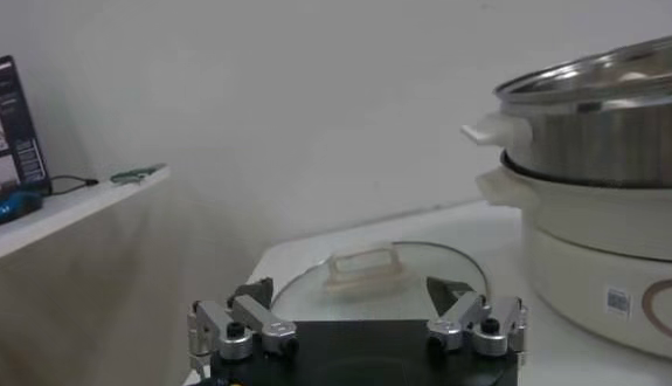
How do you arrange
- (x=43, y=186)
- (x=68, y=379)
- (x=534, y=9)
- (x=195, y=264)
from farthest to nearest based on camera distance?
(x=68, y=379) → (x=195, y=264) → (x=43, y=186) → (x=534, y=9)

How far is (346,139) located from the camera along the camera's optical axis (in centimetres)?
71.0

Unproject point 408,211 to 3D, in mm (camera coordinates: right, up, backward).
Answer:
(138, -35, -738)

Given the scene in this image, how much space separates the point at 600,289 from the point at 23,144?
2.926 ft

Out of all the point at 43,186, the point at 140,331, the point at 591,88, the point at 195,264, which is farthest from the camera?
the point at 140,331

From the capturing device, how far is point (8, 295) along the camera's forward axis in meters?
0.907

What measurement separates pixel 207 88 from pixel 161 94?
9.3 cm

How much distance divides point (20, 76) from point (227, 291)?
23.47 inches

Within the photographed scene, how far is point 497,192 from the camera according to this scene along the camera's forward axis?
368mm

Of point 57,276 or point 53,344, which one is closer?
point 57,276

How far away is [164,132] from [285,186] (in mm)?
260

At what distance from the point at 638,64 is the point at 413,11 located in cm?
33.1

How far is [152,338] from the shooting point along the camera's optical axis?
0.897m

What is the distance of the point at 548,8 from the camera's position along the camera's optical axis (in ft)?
2.004

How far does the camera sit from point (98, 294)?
87.5cm

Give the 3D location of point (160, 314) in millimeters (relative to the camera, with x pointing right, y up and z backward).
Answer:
(-405, -278, -874)

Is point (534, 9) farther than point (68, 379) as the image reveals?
No

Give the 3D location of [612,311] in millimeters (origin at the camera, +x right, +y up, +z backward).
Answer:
(222, -95, -308)

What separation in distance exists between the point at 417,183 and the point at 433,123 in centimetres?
11.2

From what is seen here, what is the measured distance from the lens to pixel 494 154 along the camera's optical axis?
27.13 inches

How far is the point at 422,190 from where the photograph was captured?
0.723m

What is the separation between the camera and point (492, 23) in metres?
0.627

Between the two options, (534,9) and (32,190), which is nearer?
(534,9)
